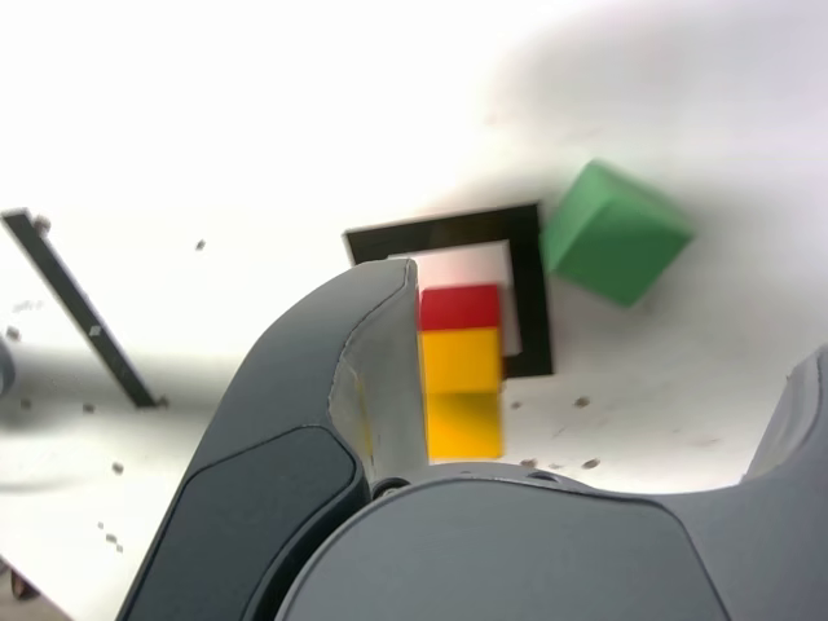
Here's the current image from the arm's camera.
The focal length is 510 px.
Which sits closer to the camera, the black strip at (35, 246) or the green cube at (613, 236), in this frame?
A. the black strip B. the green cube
B. the green cube
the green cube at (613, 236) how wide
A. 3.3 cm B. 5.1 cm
B. 5.1 cm
